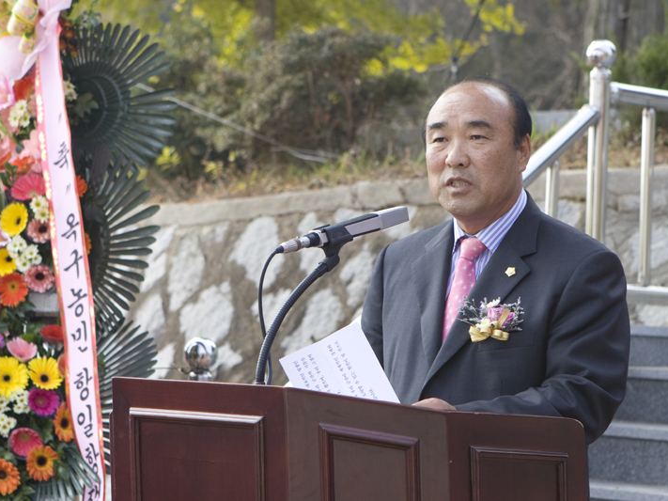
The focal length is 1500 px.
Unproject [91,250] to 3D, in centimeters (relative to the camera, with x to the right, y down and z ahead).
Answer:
(-96, 0, 594)

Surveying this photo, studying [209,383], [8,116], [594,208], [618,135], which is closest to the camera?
[209,383]

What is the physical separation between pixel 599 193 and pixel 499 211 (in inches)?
135

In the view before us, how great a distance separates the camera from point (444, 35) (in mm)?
26593

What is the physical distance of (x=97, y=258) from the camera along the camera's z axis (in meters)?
5.93

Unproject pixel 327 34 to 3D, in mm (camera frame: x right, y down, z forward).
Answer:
(-56, -1837, 12781)

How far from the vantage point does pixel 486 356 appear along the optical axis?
3.76 meters

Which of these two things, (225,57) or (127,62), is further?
(225,57)

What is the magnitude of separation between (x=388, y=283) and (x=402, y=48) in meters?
14.1

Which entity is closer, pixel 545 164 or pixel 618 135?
pixel 545 164

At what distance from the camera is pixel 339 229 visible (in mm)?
3443

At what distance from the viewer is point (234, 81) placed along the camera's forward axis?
13.6 metres

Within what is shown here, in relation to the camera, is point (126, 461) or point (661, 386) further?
point (661, 386)

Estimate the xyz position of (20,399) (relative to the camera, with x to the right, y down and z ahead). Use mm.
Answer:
(-1125, 535, 5387)

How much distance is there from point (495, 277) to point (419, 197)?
6.25 metres

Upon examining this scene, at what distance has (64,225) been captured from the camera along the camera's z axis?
5340 millimetres

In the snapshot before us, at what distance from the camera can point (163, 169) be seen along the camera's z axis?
14.1m

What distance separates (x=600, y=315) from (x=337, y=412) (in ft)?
4.05

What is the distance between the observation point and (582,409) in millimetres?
3347

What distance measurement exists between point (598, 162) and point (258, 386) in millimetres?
5205

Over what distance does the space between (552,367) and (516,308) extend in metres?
0.23

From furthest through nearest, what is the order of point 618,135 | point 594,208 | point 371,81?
point 371,81 > point 618,135 > point 594,208

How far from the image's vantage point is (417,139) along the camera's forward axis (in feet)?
43.9
